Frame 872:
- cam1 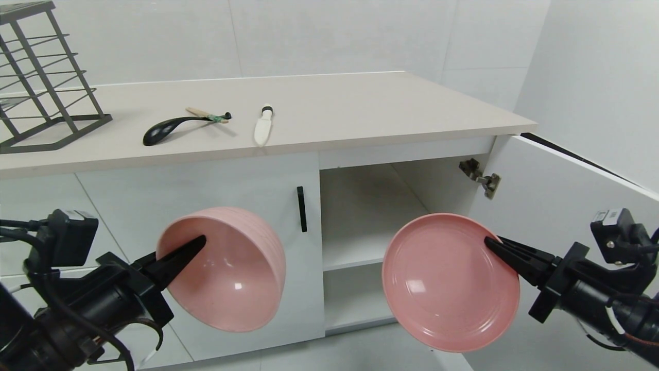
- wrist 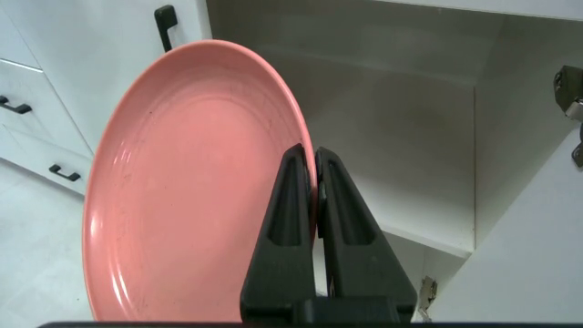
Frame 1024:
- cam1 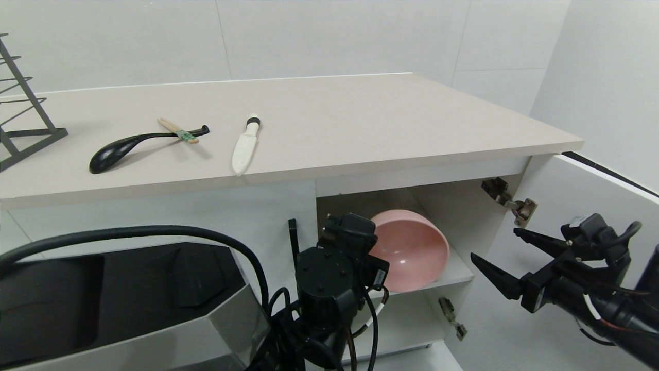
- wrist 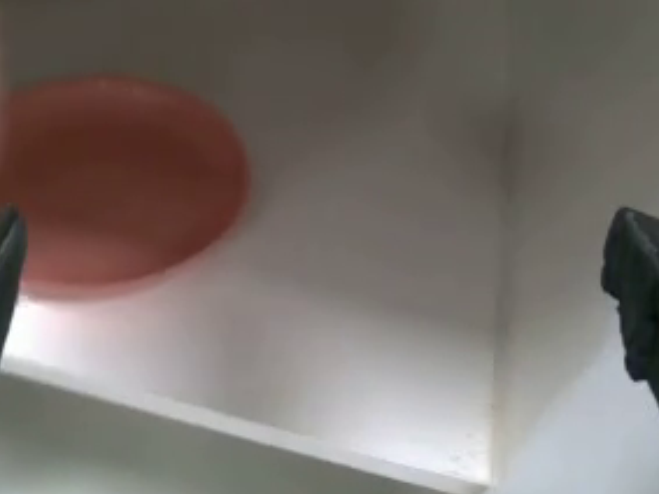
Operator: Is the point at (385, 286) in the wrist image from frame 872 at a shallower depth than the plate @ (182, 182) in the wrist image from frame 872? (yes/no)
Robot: yes
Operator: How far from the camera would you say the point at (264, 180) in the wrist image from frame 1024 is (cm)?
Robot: around 40.3 centimetres
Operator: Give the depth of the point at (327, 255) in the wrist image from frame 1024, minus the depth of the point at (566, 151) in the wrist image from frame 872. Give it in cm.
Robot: 14.8 centimetres
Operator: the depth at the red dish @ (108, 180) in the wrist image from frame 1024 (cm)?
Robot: around 39.9 centimetres
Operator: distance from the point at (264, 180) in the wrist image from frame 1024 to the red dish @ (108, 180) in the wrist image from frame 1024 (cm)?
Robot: around 8.3 centimetres
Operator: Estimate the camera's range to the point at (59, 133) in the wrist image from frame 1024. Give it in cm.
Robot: around 40.8 centimetres
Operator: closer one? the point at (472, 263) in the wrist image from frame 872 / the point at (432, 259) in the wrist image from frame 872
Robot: the point at (472, 263) in the wrist image from frame 872
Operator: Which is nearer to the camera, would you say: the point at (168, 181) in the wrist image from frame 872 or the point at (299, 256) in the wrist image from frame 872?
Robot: the point at (299, 256) in the wrist image from frame 872
